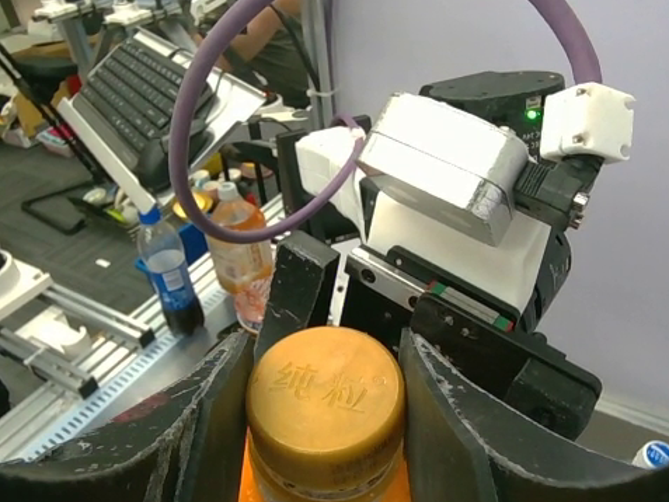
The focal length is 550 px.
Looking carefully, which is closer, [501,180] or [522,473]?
[522,473]

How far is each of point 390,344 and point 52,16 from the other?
3153 mm

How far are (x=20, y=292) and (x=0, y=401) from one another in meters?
0.351

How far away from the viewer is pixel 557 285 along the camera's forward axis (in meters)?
0.261

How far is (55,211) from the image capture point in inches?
109.15

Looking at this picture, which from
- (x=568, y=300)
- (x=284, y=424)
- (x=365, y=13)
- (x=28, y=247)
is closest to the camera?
(x=284, y=424)

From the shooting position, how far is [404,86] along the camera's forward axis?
2.360 feet

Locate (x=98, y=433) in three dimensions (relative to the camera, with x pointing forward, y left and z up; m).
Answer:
(0.081, 0.035, -0.027)

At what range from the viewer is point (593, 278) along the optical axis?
71.4 centimetres

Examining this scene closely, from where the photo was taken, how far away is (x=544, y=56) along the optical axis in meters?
0.602

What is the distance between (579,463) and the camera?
0.066 m

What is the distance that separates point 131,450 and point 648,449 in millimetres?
497

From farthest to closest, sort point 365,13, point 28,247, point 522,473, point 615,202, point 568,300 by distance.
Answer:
1. point 28,247
2. point 568,300
3. point 365,13
4. point 615,202
5. point 522,473

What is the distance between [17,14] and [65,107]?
14.582 feet

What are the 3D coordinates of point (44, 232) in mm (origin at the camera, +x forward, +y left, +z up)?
(2638, 1389, 90)

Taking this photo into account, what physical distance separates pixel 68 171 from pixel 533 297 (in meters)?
3.340

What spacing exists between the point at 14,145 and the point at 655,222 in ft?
12.457

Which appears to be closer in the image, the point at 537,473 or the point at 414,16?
the point at 537,473

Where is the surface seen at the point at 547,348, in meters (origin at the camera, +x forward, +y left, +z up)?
(0.165, -0.065, -0.030)

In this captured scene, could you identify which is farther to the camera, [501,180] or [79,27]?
[79,27]

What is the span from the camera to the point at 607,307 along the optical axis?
2.385ft

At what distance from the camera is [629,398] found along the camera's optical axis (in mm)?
773

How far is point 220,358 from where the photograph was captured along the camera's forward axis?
0.119 meters
